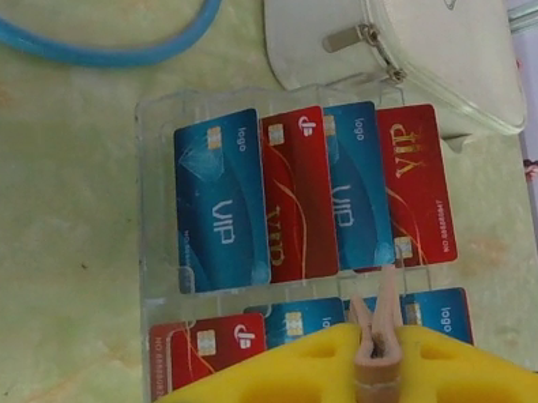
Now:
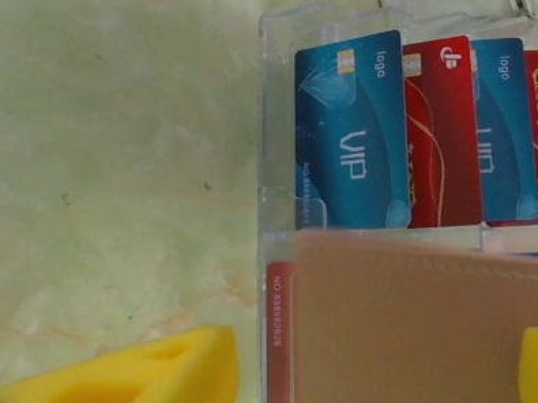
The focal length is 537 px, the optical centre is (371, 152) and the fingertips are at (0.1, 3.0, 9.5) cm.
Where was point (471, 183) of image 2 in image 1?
[328, 237]
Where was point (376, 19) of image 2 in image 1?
[245, 95]
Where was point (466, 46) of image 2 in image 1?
[319, 115]
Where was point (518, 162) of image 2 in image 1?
[374, 214]
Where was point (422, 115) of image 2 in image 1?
[286, 179]
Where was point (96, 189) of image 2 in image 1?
out of view
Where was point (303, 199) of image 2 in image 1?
[184, 264]
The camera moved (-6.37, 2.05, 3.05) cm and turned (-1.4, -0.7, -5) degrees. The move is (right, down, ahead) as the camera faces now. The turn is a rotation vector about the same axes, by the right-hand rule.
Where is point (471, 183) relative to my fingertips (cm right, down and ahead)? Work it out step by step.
Match in image 1: (328, 237)
Lens distortion: small
Without the rotation = (328, 237) rotated by (1.4, 0.7, 5) degrees = (328, 220)
Parallax in x = 328 - 471 = -143 px
Pixels from centre = 328 - 371 = -43 px
Depth = (focal length * move right - pixels from centre * move ahead) / parallax = (537 * (-6.37) - (-43) * 3.05) / (-143) = (-3420.69 - (-131.15)) / (-143) = -3289.54 / (-143) = 23.0 cm
Right of the camera = (x - centre x) * depth / focal length = (471 - 371) * 23.0 / 537 = 4.3 cm
Down from the camera = (y - centre y) * depth / focal length = (183 - 152) * 23.0 / 537 = 1.3 cm
Offset = (right, down, depth) - fingertips = (4.3, 1.3, 23.0) - (0.1, 3.0, 9.5) = (4.2, -1.7, 13.5) cm
Between the fingers? no
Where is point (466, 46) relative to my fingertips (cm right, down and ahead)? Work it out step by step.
Match in image 1: (319, 115)
Lens distortion: small
Without the rotation = (319, 115) rotated by (1.4, 0.7, 5) degrees = (330, 98)
Parallax in x = 330 - 466 = -136 px
Pixels from centre = 330 - 371 = -41 px
Depth = (focal length * move right - pixels from centre * move ahead) / parallax = (537 * (-6.37) - (-41) * 3.05) / (-136) = (-3420.69 - (-125.05)) / (-136) = -3295.64 / (-136) = 24.2 cm
Right of the camera = (x - centre x) * depth / focal length = (466 - 371) * 24.2 / 537 = 4.3 cm
Down from the camera = (y - centre y) * depth / focal length = (46 - 152) * 24.2 / 537 = -4.8 cm
Offset = (right, down, depth) - fingertips = (4.3, -4.8, 24.2) - (0.1, 3.0, 9.5) = (4.2, -7.8, 14.7) cm
Between the fingers? no
